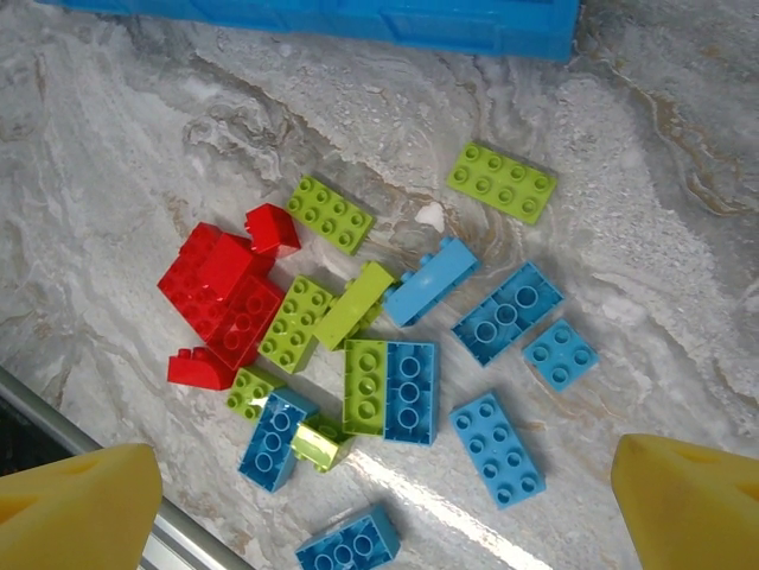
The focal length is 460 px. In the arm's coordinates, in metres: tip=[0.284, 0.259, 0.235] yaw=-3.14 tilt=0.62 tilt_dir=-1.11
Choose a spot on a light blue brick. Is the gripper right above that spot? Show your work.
Light blue brick: pixel (562, 356)
Where the gripper would land: (487, 373)
Error right in the image ≈ 0.045 m
Error up in the image ≈ 0.011 m
Image right, in the arm's axes = (cos(yaw), sin(yaw)) = (cos(-3.14), sin(-3.14)) = (-1.000, -0.002)
Image up, in the arm's axes = (-sin(yaw), cos(yaw)) = (0.002, -1.000)
Move = error right × image right + error up × image up = 0.045 × (-1.000, -0.002) + 0.011 × (0.002, -1.000) = (-0.045, -0.011) m
New position = tip + move = (0.284, 0.259) + (-0.045, -0.011) = (0.239, 0.248) m
Distance to move = √((-0.045)² + (-0.011)²) = 0.046 m
Lined up (within 0.02 m)? 0.046 ≥ 0.02, so no
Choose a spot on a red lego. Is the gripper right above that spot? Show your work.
Red lego: pixel (269, 226)
Where the gripper would land: (487, 373)
Error right in the image ≈ -0.140 m
Error up in the image ≈ 0.101 m
Image right, in the arm's axes = (cos(yaw), sin(yaw)) = (cos(-3.14), sin(-3.14)) = (-1.000, -0.002)
Image up, in the arm's axes = (-sin(yaw), cos(yaw)) = (0.002, -1.000)
Move = error right × image right + error up × image up = -0.140 × (-1.000, -0.002) + 0.101 × (0.002, -1.000) = (0.140, -0.101) m
New position = tip + move = (0.284, 0.259) + (0.140, -0.101) = (0.424, 0.158) m
Distance to move = √(0.140² + (-0.101)²) = 0.173 m
Lined up (within 0.02 m)? 0.173 ≥ 0.02, so no
